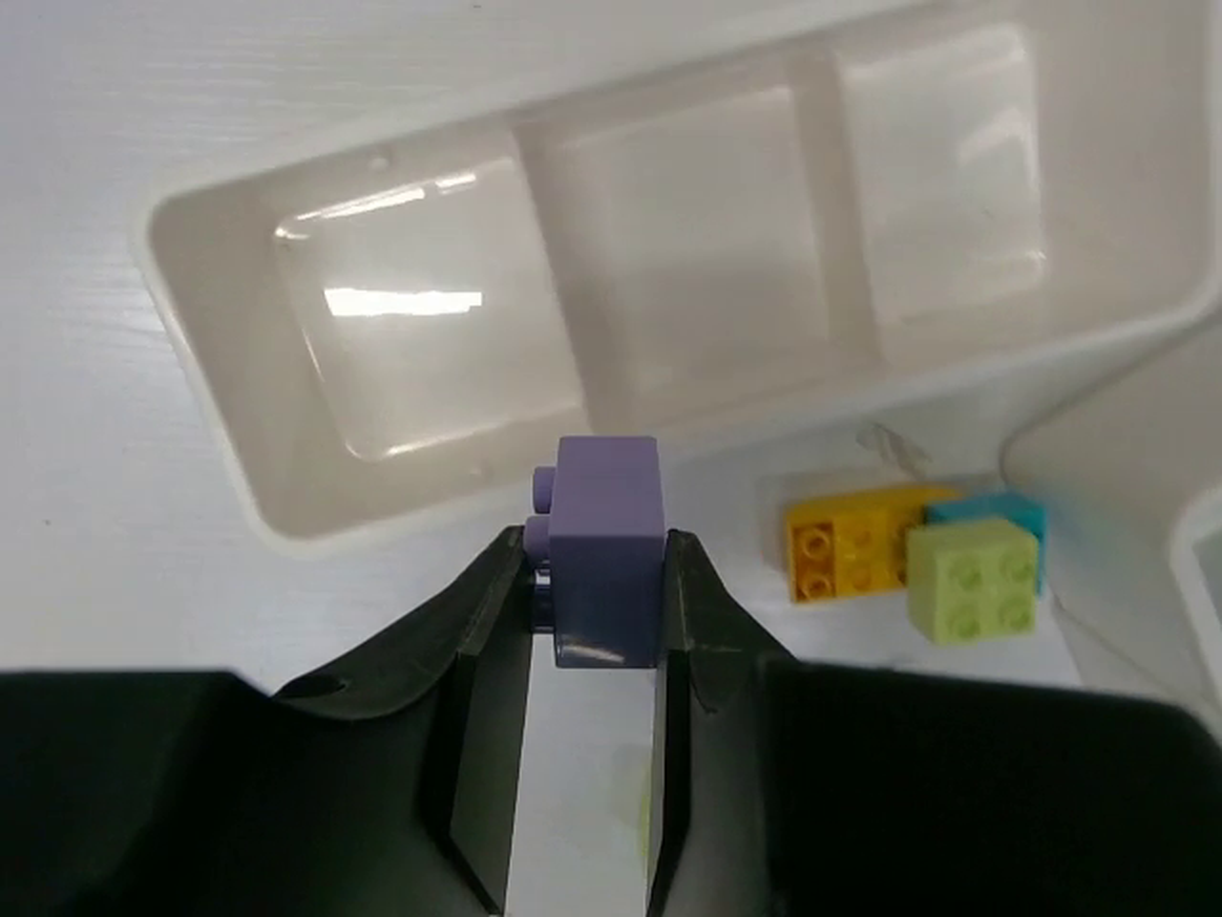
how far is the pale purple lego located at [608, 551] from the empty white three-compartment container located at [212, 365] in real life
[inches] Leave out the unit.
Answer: 5
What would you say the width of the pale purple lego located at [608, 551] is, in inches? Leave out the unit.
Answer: 1
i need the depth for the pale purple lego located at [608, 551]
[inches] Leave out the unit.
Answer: 5
